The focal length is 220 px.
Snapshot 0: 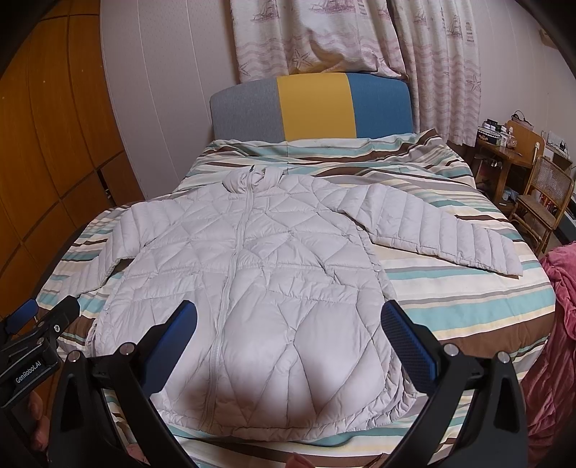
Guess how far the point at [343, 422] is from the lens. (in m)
0.172

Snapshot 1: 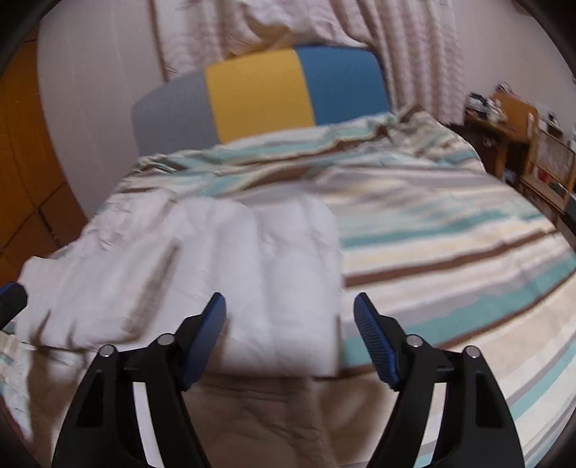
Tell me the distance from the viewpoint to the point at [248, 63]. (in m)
0.666

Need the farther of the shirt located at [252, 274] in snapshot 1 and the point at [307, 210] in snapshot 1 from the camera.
point at [307, 210] in snapshot 1

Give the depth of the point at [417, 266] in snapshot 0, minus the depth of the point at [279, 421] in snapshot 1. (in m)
0.247

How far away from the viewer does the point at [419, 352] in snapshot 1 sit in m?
0.064

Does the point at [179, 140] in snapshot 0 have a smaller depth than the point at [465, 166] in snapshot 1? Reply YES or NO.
NO

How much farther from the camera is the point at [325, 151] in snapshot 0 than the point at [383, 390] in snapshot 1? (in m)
0.905

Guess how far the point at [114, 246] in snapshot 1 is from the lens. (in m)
0.256

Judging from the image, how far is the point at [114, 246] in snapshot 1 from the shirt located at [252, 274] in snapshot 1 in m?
0.246

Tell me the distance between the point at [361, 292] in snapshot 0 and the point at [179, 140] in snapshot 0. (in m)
1.622

